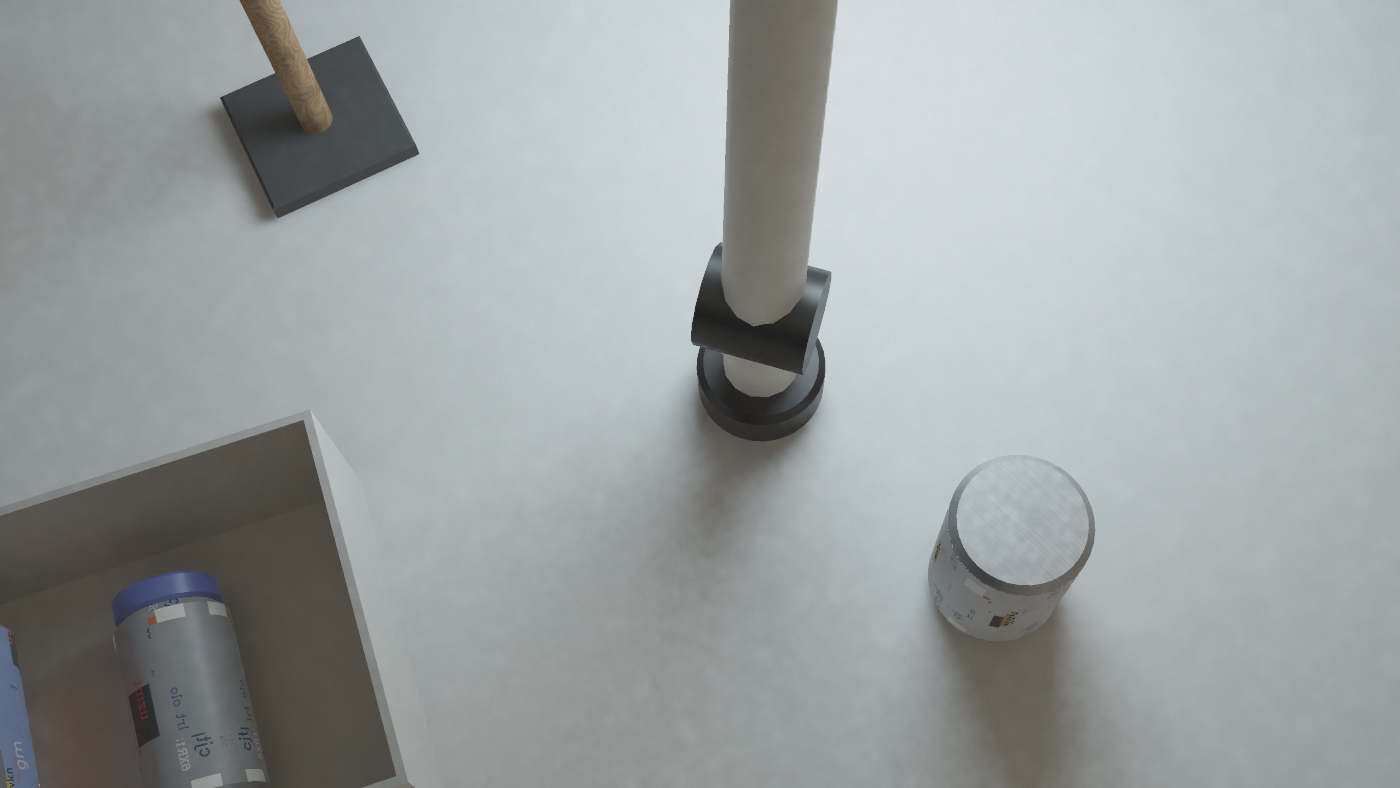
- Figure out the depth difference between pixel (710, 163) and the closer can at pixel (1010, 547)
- 0.210 m
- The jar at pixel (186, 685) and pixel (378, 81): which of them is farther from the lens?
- pixel (378, 81)
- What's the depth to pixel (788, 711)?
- 0.906 m
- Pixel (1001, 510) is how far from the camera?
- 0.829 m
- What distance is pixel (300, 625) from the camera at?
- 0.929 m
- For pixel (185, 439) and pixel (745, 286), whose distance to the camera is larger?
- pixel (185, 439)
